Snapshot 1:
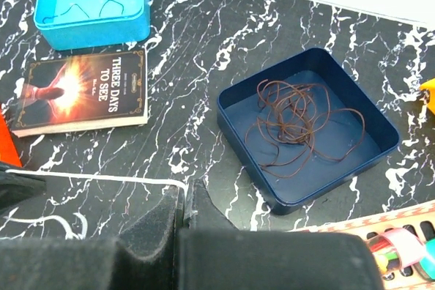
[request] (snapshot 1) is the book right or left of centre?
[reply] left
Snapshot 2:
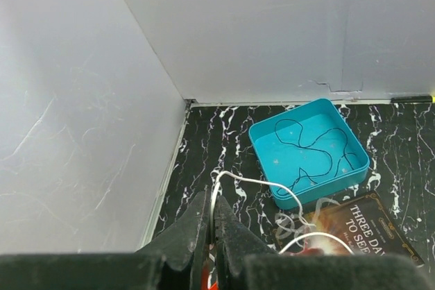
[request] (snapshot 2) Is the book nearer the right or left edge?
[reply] right
